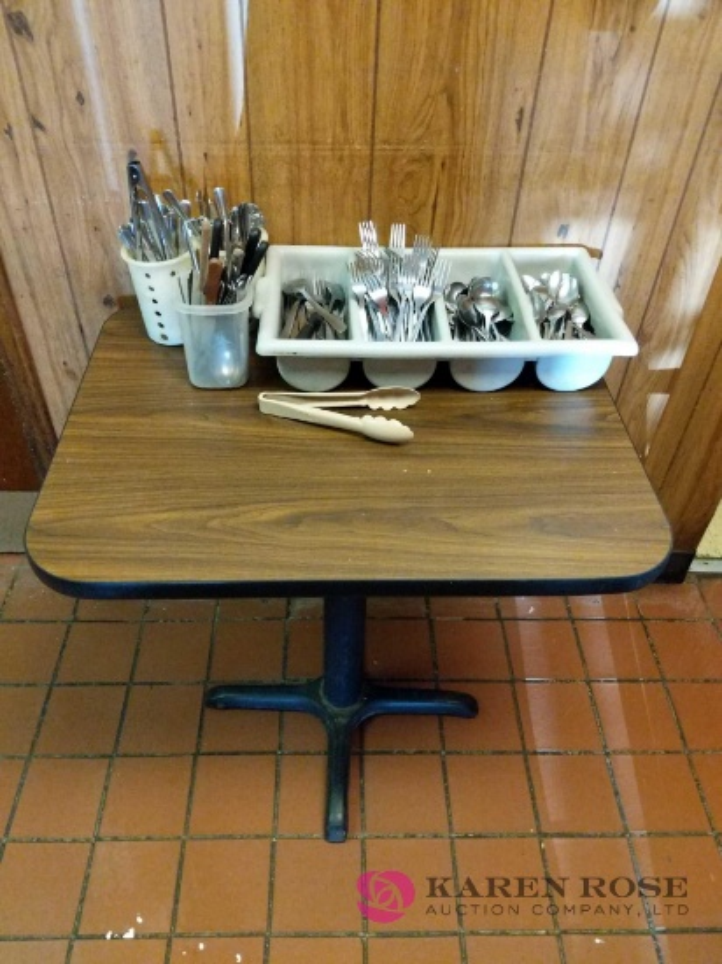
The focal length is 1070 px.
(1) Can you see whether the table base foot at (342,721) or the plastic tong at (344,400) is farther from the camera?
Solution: the table base foot
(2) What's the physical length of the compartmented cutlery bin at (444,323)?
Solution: 0.53 m
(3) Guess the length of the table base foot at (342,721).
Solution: 0.50 m
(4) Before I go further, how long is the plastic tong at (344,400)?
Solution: 0.22 m
